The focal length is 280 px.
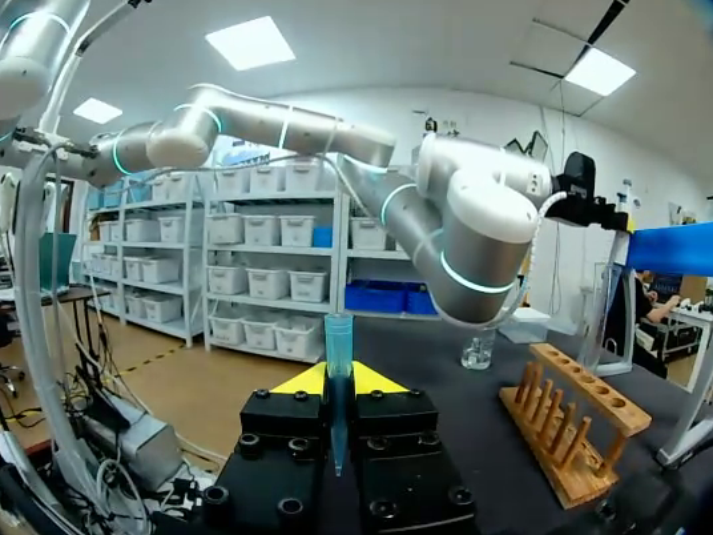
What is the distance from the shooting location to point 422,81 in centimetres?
226.6

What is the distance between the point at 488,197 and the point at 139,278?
317.2 cm

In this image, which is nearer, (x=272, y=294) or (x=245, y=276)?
(x=272, y=294)

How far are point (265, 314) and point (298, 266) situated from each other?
1.737 feet

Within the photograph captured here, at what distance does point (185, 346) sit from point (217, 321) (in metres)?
0.493

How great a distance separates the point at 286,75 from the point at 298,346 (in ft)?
8.235

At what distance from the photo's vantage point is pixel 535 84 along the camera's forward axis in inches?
72.88

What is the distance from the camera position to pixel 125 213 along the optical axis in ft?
8.254

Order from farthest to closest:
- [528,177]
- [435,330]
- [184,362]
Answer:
[184,362]
[435,330]
[528,177]

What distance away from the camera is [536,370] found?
27.3 cm

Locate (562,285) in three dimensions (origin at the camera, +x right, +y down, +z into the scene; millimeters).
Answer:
(2021, 184, 2212)

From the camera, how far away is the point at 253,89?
2443mm

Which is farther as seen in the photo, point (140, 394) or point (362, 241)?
point (362, 241)

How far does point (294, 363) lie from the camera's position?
2.165 m

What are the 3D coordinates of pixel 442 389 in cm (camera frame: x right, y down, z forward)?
(13.6, 18.9, 39.5)

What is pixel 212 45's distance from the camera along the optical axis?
1.594 meters

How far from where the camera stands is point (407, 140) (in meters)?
2.401

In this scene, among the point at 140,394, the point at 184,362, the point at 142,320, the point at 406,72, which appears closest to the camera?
the point at 140,394

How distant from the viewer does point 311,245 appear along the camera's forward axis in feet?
6.890

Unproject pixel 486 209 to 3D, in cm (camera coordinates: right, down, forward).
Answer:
(12.9, -5.7, 25.4)

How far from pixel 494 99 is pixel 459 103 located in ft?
1.348

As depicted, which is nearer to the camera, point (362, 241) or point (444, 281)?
point (444, 281)

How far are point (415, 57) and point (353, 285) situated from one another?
206.4 cm
